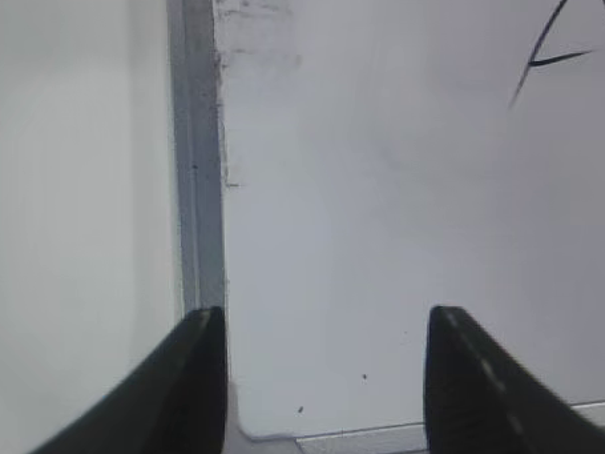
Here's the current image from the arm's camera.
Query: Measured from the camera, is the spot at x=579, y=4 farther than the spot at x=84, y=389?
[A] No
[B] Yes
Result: B
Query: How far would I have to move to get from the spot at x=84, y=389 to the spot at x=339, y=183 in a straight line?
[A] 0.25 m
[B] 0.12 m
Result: B
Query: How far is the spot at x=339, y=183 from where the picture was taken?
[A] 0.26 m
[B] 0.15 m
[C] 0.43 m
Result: A
